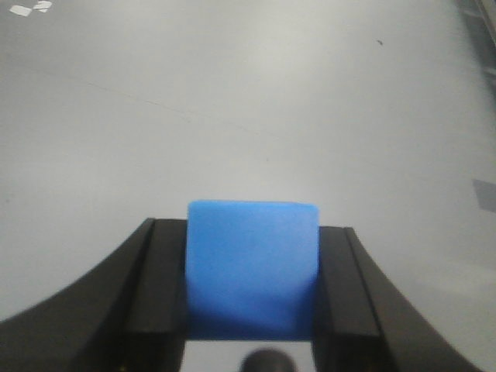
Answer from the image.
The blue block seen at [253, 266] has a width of 3.3 centimetres.
